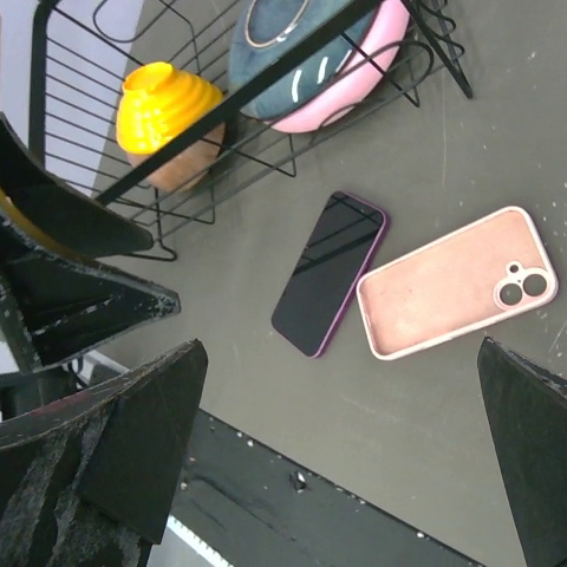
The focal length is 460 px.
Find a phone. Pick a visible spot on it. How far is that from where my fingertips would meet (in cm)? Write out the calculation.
Where the fingertips would meet: at (341, 350), depth ≈ 14.9 cm
Phone: at (349, 230), depth ≈ 42.0 cm
Forward = object depth − fingertip depth = 42.0 − 14.9 = 27.1 cm
Right of the fingertips ≈ 0.0 cm
Down from the fingertips ≈ -7.1 cm
Straight-line distance = √(forward² + right² + down²) = √(27.1² + 0.0² + (-7.1)²) = 28.0 cm
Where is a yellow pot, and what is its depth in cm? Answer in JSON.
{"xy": [165, 99], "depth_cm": 46.7}
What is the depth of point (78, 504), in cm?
8.0
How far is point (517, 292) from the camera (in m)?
0.333
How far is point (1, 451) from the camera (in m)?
0.066
